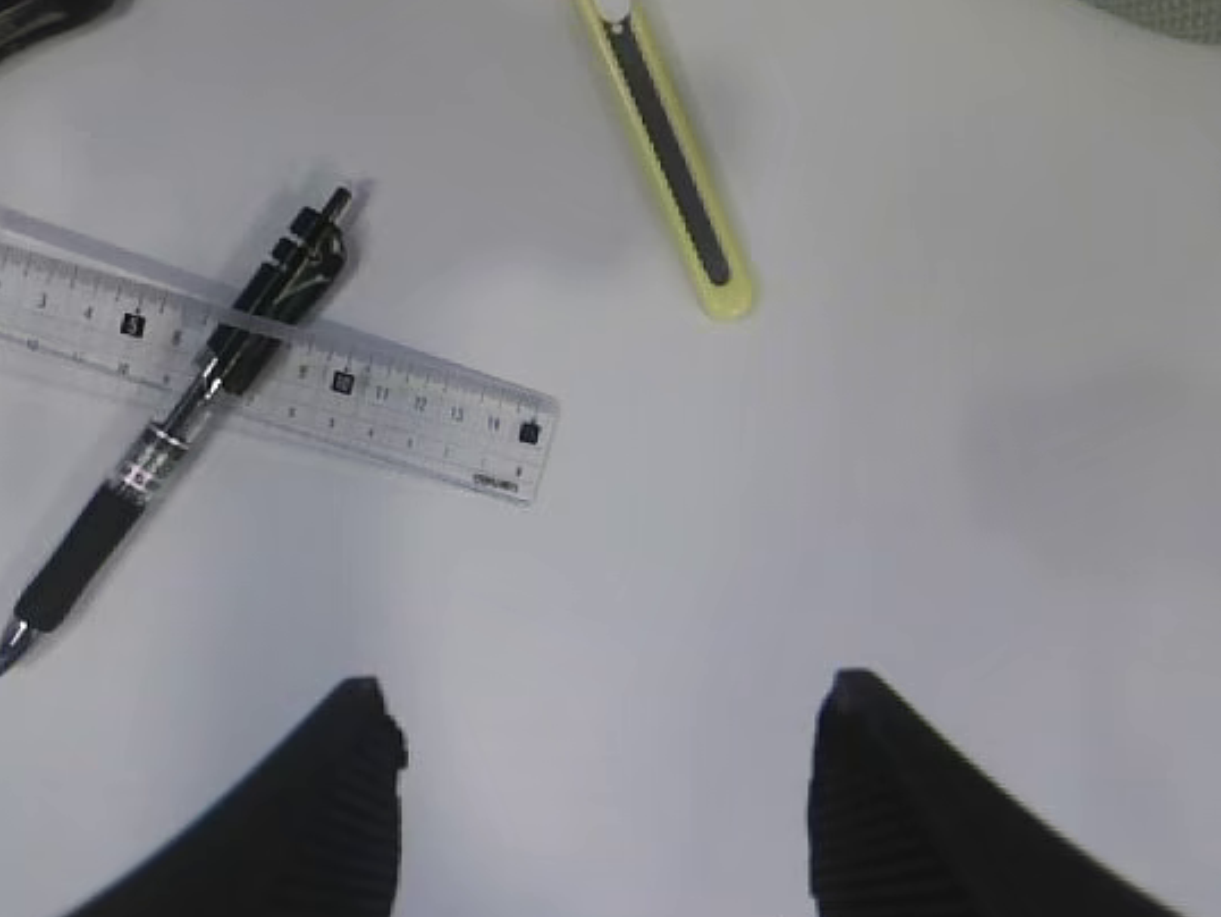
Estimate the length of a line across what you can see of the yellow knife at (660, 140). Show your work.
Physical size ≈ 1.5 cm
Endpoints: (637, 151), (691, 128)
Size in pixels = sqrt((691 - 637)^2 + (151 - 128)^2) = 59 px
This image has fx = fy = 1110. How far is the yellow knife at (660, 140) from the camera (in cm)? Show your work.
Distance = focal length * physical size / size in pixels = 1110 * 1.5 / 59 = 28.2 cm
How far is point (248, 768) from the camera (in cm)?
29.4
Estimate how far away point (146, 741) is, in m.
0.290
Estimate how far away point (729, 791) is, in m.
0.313
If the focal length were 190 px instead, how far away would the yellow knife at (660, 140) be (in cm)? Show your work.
Distance = focal length * physical size / size in pixels = 190 * 1.5 / 59 = 4.8 cm
